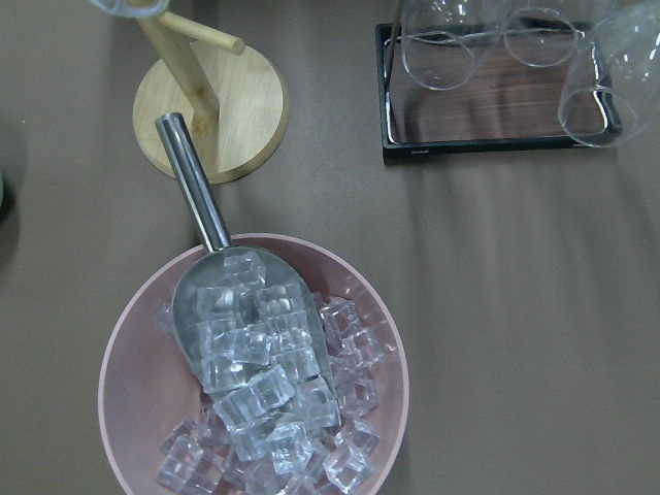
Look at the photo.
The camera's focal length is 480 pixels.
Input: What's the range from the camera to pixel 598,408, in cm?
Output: The estimated depth of pixel 598,408 from the camera is 38 cm.
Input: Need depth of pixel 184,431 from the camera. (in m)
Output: Pixel 184,431 appears at a camera distance of 0.34 m.
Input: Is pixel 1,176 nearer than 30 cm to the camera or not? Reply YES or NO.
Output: NO
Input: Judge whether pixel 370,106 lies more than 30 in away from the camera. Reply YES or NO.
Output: NO
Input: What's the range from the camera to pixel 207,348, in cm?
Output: Pixel 207,348 lies at roughly 32 cm from the camera.
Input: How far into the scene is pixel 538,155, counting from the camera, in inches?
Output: From the viewpoint of this photo, pixel 538,155 is 17 in away.
